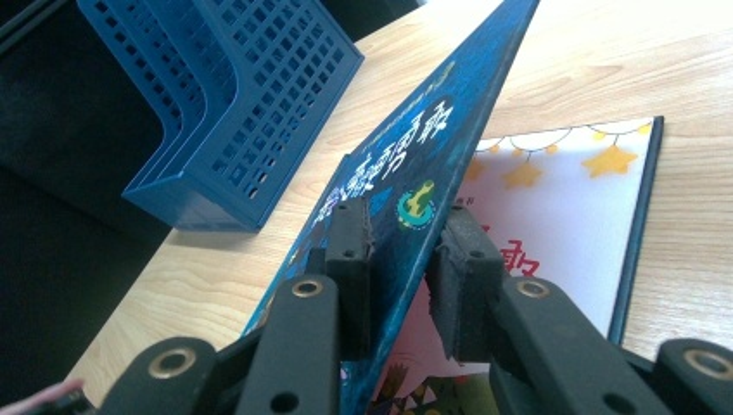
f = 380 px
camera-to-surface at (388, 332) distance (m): 0.077
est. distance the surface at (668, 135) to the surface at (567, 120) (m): 0.048
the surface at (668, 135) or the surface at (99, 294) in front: surface at (668, 135)
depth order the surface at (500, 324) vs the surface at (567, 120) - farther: surface at (567, 120)
